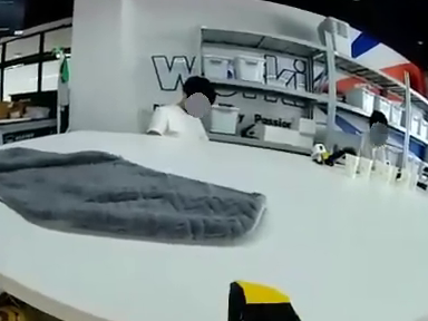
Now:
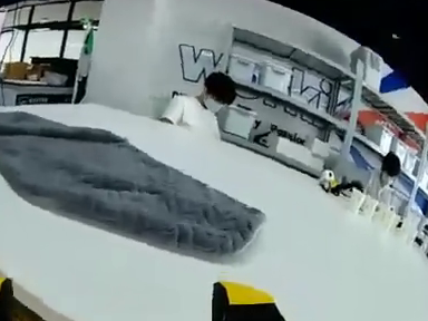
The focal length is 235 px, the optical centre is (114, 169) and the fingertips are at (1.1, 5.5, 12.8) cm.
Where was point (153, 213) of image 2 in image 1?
[161, 214]
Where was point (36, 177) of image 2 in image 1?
[43, 204]
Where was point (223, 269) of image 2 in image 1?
[236, 251]
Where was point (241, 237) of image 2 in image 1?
[248, 218]
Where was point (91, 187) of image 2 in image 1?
[98, 203]
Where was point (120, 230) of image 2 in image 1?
[133, 235]
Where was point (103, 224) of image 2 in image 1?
[116, 233]
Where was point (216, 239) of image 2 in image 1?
[226, 223]
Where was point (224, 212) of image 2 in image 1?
[226, 200]
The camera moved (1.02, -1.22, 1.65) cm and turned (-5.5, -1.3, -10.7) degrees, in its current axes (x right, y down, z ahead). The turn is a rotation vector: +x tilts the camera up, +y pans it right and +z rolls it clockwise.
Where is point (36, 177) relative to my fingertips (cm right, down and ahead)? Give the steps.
Same point in image 1: (43, 204)
Lens distortion: too large to triangulate
Depth by eye ≈ 31.4 cm
Right of the camera ≈ -10.9 cm
Down from the camera ≈ 1.1 cm
Offset = (right, down, depth) − fingertips = (-10.9, 1.1, 31.4) − (1.1, 5.5, 12.8) = (-12.0, -4.4, 18.6) cm
Would the fingertips close on that exact spot? no
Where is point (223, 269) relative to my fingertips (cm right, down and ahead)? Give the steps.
Same point in image 1: (236, 251)
Lens distortion: too large to triangulate
Depth by eye ≈ 22.0 cm
Right of the camera ≈ 11.9 cm
Down from the camera ≈ 10.9 cm
Offset = (right, down, depth) − fingertips = (11.9, 10.9, 22.0) − (1.1, 5.5, 12.8) = (10.8, 5.4, 9.2) cm
Would the fingertips close on that exact spot? no
